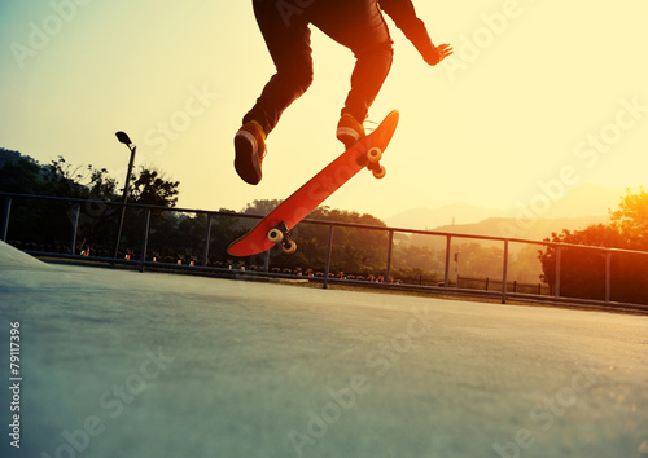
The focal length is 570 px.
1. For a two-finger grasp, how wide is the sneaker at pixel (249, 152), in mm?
99
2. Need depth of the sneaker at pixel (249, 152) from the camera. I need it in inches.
74.0
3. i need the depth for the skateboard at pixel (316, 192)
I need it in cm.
217.8
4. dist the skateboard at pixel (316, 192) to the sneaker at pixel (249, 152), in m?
0.386
